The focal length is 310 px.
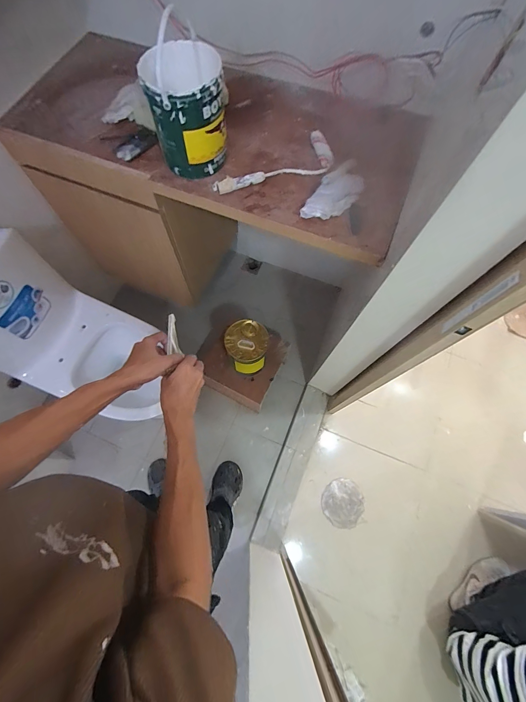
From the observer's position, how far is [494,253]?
0.48 m

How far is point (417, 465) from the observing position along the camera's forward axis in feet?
4.36

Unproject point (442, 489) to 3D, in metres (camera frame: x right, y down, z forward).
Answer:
(0.719, 0.560, 1.295)

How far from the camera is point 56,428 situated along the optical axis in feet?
1.40

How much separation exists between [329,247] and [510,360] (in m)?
1.27

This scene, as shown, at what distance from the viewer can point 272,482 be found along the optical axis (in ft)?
4.29

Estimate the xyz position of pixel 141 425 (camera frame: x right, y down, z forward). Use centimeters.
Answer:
(-54.4, 33.1, 135.4)

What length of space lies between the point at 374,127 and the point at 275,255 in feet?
2.85

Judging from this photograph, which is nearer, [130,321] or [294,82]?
[294,82]

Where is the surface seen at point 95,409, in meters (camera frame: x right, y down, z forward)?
(-0.263, 0.093, 0.473)

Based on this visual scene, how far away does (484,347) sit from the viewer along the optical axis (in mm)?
1503

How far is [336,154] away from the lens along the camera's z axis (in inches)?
36.09

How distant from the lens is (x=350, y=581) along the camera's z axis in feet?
4.09

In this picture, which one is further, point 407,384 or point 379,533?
point 407,384

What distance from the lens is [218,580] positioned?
1096mm

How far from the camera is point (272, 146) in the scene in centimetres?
80.0

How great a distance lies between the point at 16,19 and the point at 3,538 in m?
1.13

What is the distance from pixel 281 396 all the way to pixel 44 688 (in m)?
1.27

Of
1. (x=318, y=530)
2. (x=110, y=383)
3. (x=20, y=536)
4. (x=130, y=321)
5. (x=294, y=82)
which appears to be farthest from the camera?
(x=318, y=530)

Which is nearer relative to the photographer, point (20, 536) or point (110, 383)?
point (20, 536)

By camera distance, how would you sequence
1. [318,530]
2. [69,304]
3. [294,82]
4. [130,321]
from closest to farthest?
[294,82] → [69,304] → [130,321] → [318,530]

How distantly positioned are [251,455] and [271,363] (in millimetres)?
420

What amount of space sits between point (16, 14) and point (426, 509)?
1983 mm
